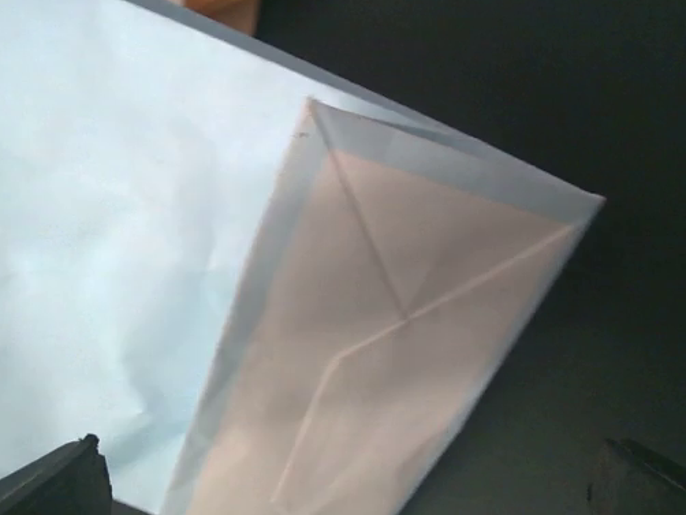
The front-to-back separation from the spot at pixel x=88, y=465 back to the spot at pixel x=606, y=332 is 14 centimeters.
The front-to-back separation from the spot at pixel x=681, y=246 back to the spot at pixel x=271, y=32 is 18 centimeters.
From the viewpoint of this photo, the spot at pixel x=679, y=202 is 23 centimeters away.
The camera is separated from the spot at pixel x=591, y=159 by 26 centimeters.
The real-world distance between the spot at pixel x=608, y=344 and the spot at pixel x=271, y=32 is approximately 32 centimeters.
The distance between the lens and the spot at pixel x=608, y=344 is 23 centimeters.
